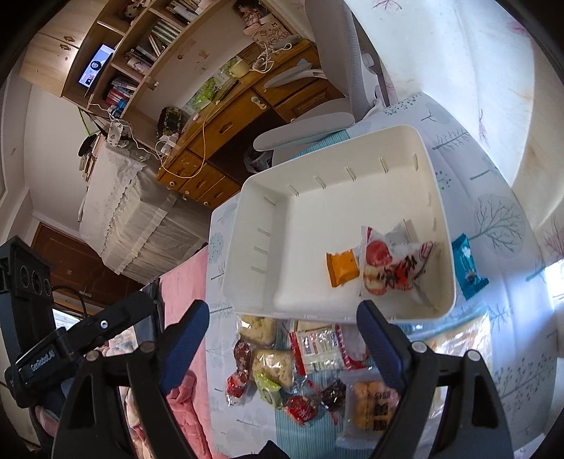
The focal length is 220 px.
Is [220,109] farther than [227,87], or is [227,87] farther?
[227,87]

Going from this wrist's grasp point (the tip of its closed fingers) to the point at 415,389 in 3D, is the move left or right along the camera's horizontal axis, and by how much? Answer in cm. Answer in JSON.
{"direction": "right", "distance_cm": 4.4}

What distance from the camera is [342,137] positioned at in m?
0.407

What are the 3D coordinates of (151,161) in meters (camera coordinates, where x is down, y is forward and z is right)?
(-0.577, 1.244, -0.933)

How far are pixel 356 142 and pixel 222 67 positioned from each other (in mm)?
1391

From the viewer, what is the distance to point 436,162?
268 mm

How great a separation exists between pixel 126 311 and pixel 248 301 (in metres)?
0.267

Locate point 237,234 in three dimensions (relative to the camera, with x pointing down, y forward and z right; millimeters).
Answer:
(-15, 374, -80)

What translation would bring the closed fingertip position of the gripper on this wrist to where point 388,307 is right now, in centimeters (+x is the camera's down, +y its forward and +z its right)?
(3.9, 9.4, 12.3)

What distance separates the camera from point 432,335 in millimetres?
204

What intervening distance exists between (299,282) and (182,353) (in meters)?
0.289

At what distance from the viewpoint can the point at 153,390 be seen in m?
0.051

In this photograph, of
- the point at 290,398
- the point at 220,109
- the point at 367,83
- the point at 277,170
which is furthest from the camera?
the point at 220,109

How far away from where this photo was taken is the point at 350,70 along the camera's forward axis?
13.77 inches

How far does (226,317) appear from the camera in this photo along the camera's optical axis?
0.439 metres

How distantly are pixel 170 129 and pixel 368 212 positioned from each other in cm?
146.6

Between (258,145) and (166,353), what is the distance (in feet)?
1.551

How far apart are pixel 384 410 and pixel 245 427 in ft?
0.964

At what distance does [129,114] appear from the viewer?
1056mm

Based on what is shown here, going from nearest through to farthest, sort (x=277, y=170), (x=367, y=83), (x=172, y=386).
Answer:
(x=172, y=386) → (x=277, y=170) → (x=367, y=83)

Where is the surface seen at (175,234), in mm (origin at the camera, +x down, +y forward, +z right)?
(-66, 1537, -834)

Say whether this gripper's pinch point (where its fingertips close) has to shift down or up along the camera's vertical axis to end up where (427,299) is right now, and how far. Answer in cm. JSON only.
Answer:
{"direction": "down", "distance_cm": 2.8}

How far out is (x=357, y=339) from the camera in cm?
25.5

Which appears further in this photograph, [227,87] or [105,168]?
[105,168]

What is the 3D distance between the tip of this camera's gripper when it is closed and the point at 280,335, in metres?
0.248

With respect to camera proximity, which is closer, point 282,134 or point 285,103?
point 282,134

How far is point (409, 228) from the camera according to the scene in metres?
0.271
